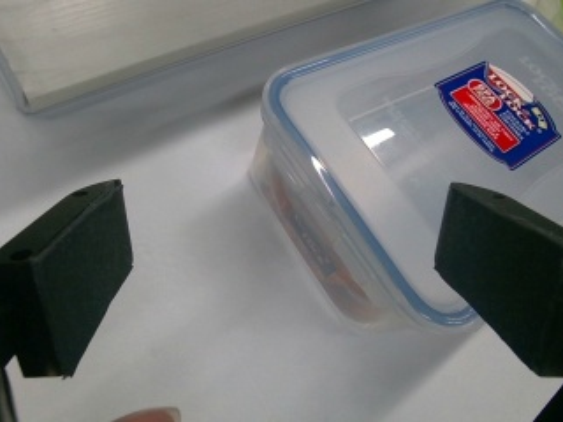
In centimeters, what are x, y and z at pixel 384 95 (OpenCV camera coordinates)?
(4.5, -5.0, 17.0)

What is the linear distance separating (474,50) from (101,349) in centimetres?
22.9

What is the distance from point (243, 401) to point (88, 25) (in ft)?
0.717

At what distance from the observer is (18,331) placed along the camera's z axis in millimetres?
68

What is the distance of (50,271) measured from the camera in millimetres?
67

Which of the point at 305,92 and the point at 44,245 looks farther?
the point at 305,92

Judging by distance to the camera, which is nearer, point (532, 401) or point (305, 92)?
point (305, 92)

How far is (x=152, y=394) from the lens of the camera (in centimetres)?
15.8

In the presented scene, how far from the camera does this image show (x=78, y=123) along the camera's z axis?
7.94 inches

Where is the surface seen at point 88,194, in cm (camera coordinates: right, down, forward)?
(-4.6, -0.4, 8.8)

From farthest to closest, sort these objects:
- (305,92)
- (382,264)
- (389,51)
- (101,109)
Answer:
1. (101,109)
2. (389,51)
3. (305,92)
4. (382,264)

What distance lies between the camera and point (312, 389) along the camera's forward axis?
17.6 cm

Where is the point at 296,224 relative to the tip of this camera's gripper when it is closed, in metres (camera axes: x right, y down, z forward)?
(0.010, 0.012, 0.099)

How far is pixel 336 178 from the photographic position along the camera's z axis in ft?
0.481

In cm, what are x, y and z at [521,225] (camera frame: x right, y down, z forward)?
(4.8, 0.3, 8.0)

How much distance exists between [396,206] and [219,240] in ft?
0.299

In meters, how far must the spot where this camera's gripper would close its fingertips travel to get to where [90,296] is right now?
0.053

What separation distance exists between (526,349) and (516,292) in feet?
0.036

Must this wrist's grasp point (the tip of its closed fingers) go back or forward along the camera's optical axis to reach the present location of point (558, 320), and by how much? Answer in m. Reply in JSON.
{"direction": "back", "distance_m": 0.035}

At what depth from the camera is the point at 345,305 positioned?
0.198 metres

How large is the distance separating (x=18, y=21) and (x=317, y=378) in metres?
0.246

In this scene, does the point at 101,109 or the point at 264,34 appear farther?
the point at 264,34

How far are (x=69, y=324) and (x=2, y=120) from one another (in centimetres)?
17.2

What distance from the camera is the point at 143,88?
0.222 m

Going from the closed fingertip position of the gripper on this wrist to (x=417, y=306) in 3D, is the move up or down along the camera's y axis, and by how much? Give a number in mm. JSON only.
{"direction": "down", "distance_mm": 37}

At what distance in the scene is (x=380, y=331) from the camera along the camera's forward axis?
19.7cm

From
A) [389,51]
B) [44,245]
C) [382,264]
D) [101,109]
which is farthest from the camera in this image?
[101,109]
